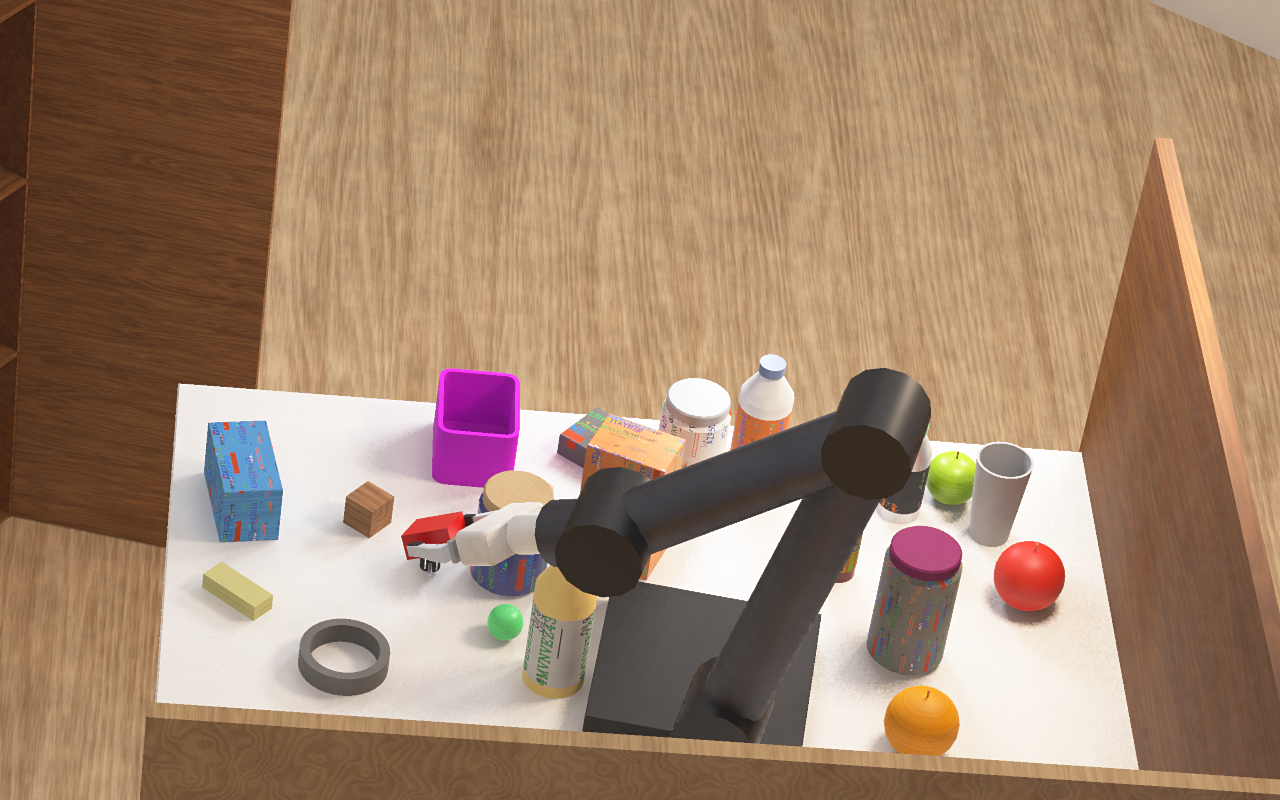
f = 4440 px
Compute the depth of the ball at pixel (x=505, y=622) in camera coordinates. Tell me briefly. Answer: Looks like 15.8 feet.
please estimate depth for the jar at pixel (x=915, y=600)
Tell me briefly. Answer: It's roughly 15.7 feet from the lens.
distance from the jar at pixel (x=915, y=600) to the box at pixel (x=243, y=481)? Tell me briefly. Answer: Around 2.5 feet, point to point.
